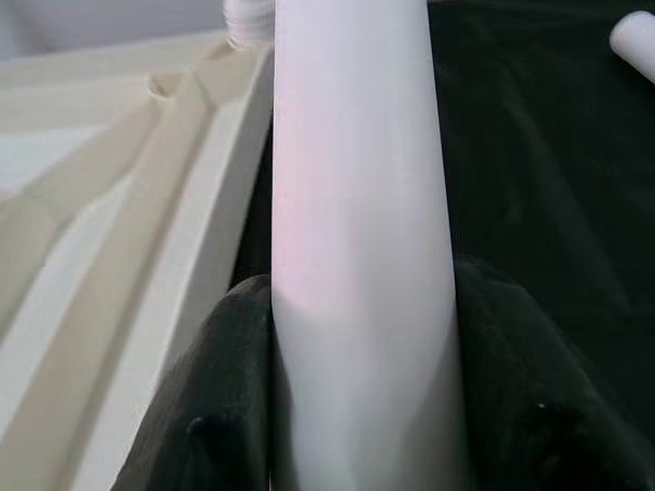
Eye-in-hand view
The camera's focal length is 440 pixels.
Operator: Find the distance between point <482, 435> and the camera.
(A) 0.9 centimetres (B) 6.2 centimetres (C) 3.2 centimetres (D) 1.7 centimetres
Robot: (B) 6.2 centimetres
Operator: Point <286, 470> and point <385, 40>: distance?
(A) 8.0 centimetres (B) 51.0 centimetres (C) 14.8 centimetres (D) 27.5 centimetres
Robot: (A) 8.0 centimetres
Operator: How much farther away does point <513, 101> sit than point <379, 248>?
(A) 15.9 centimetres (B) 25.5 centimetres
Robot: (B) 25.5 centimetres
Operator: Please compute the straight-line distance between point <513, 101> and point <482, 435>.
(A) 68.8 centimetres (B) 31.8 centimetres (C) 21.7 centimetres (D) 46.8 centimetres
Robot: (B) 31.8 centimetres
